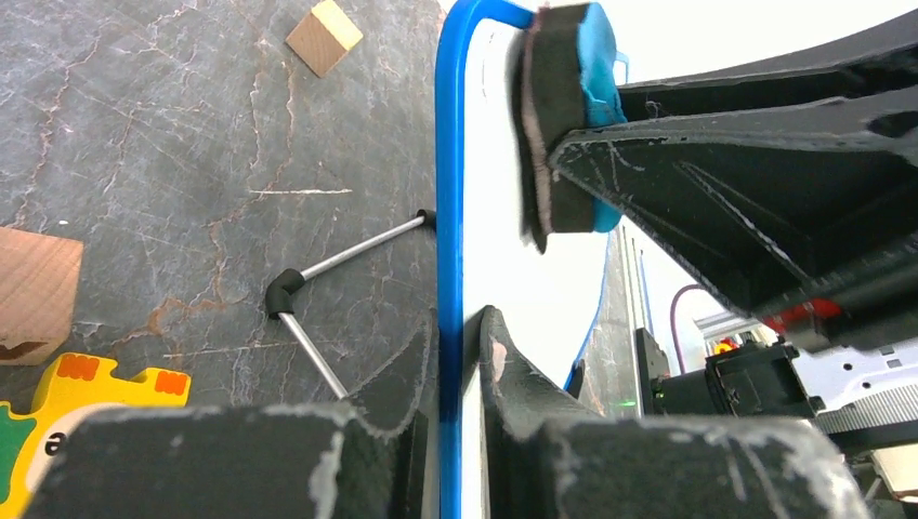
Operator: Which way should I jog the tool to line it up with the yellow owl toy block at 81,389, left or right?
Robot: With respect to the fingers, the yellow owl toy block at 81,389 is located on the left.
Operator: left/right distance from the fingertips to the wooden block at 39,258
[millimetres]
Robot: The side offset from the fingertips to the wooden block at 39,258 works out to 115 mm left.
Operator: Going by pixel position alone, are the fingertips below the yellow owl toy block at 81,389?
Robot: No.
